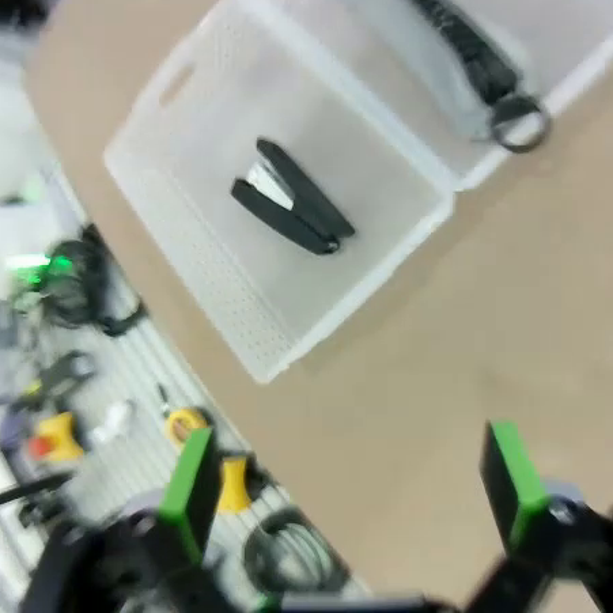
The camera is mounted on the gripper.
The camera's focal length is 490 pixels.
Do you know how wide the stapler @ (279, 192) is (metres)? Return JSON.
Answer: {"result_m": 0.055}
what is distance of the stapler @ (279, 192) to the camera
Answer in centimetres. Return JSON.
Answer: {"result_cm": 45.6}
